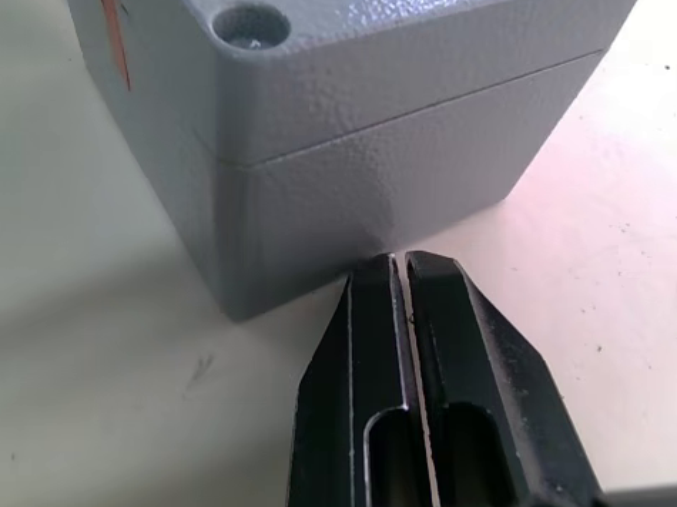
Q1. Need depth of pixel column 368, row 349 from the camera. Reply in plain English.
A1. In this image, the depth of pixel column 368, row 349 is roughly 75 mm.

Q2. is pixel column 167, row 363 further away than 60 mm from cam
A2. Yes.

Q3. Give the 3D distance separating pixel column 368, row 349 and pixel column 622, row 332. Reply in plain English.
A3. The estimated distance from pixel column 622, row 332 to pixel column 368, row 349 is 64 mm.

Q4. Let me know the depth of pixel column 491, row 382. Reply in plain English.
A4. Pixel column 491, row 382 is at a depth of 65 mm.

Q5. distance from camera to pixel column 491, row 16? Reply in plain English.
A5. From the lens, pixel column 491, row 16 is about 65 mm away.

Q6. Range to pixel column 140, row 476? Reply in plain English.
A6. Pixel column 140, row 476 has a depth from the camera of 87 mm.

